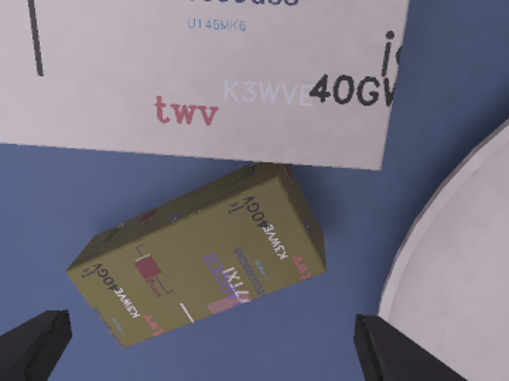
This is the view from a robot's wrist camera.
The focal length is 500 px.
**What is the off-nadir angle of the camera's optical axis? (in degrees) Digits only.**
22

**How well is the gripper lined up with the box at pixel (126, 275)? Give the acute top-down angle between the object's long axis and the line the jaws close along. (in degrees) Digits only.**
27

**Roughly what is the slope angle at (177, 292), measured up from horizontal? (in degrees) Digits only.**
0

